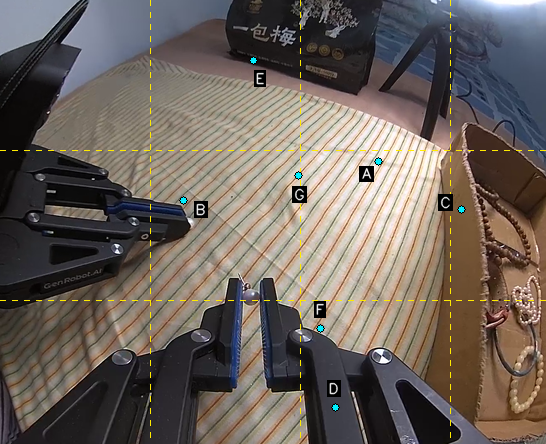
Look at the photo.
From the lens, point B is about 19.9 centimetres away.
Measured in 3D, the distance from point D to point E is 44.0 centimetres.
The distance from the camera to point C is 15.6 centimetres.
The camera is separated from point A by 23.3 centimetres.
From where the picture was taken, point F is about 14.8 centimetres away.
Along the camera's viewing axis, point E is 36.0 centimetres out.
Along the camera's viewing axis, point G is 21.4 centimetres out.
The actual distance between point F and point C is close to 13.5 centimetres.
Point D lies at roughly 4.5 centimetres from the camera.
